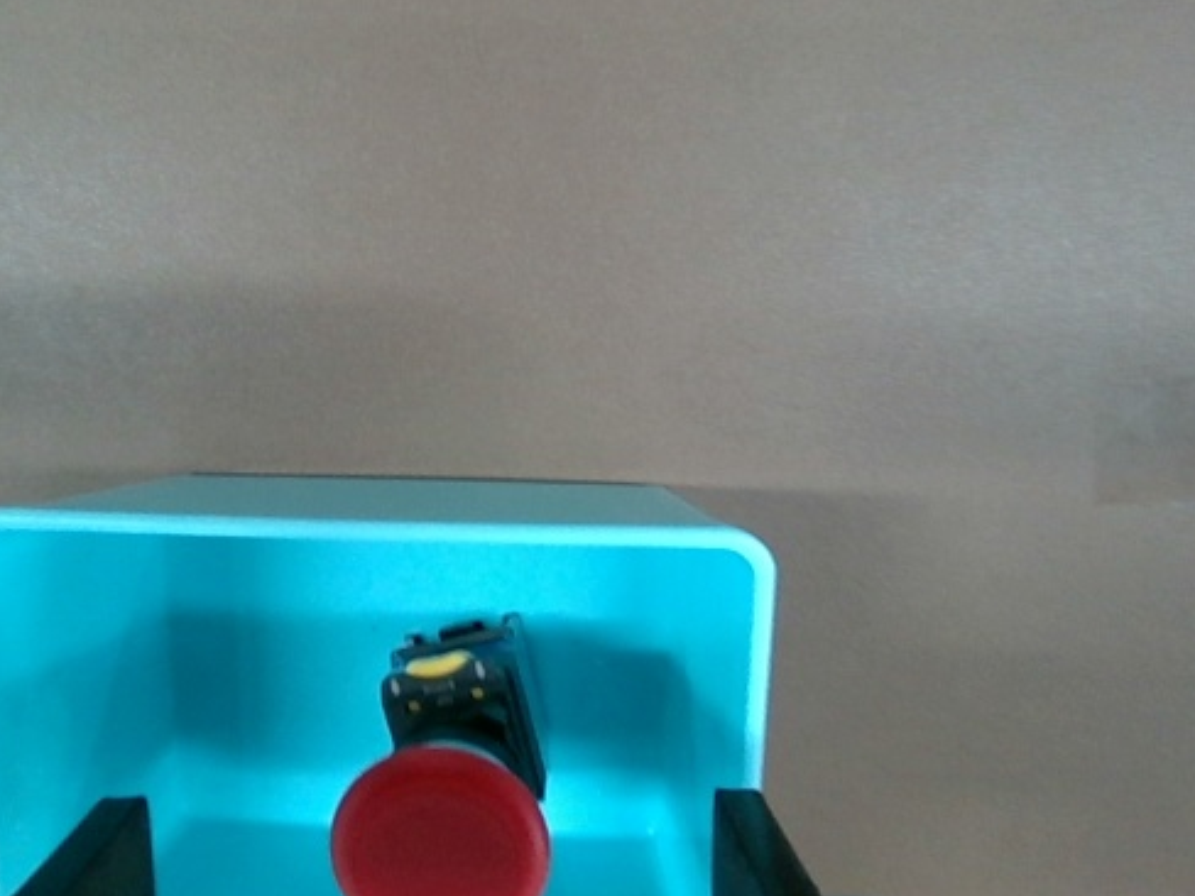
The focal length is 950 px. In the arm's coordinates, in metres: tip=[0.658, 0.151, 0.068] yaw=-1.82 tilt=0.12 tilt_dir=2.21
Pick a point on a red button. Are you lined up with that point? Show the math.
Red button: pixel (442, 848)
Spot straight below the gripper: (437, 814)
Gap right in the picture ≈ 0.001 m
Gap up in the picture ≈ -0.005 m
Picture right, in the arm's axes = (cos(yaw), sin(yaw)) = (cos(-1.82), sin(-1.82)) = (-0.247, -0.969)
Picture up, in the arm's axes = (-sin(yaw), cos(yaw)) = (0.969, -0.247)
Move = gap right × picture right + gap up × picture up = 0.001 × (-0.247, -0.969) + (-0.005) × (0.969, -0.247) = (-0.005, 0.000) m
Goal = tip + move = (0.658, 0.151) + (-0.005, 0.000) = (0.653, 0.151) m
Length of the move = √((-0.005)² + 0.000²) = 0.005 m
Lined up (within 0.02 m)? 0.005 < 0.02, so yes
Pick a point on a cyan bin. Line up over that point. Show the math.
Cyan bin: pixel (370, 515)
Spot straight below the gripper: (437, 814)
Gap right in the picture ≈ -0.014 m
Gap up in the picture ≈ 0.048 m
Picture right, in the arm's axes = (cos(yaw), sin(yaw)) = (cos(-1.82), sin(-1.82)) = (-0.247, -0.969)
Picture up, in the arm's axes = (-sin(yaw), cos(yaw)) = (0.969, -0.247)
Move = gap right × picture right + gap up × picture up = -0.014 × (-0.247, -0.969) + 0.048 × (0.969, -0.247) = (0.050, 0.002) m
Goal = tip + move = (0.658, 0.151) + (0.050, 0.002) = (0.708, 0.153) m
Length of the move = √(0.050² + 0.002²) = 0.050 m
Lined up before the move (within 0.02 m)? 0.050 ≥ 0.02, so no
